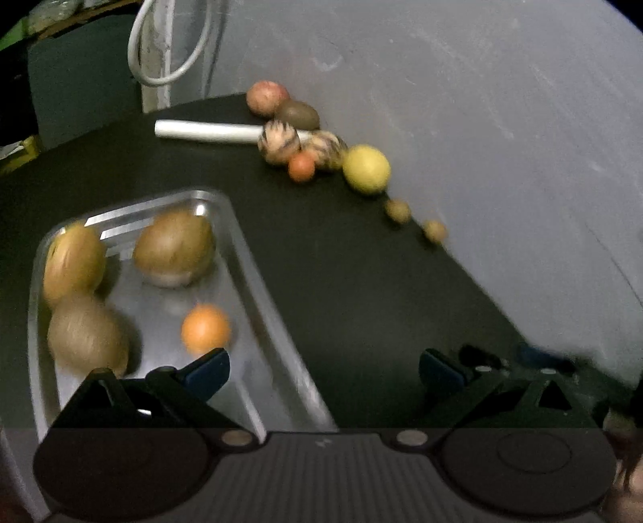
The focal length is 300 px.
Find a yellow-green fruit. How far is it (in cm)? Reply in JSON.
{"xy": [367, 167], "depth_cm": 30.5}
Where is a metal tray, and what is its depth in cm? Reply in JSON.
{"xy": [269, 393], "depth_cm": 19.2}
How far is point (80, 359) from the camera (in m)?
0.132
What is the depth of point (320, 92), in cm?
35.5
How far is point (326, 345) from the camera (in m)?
0.225
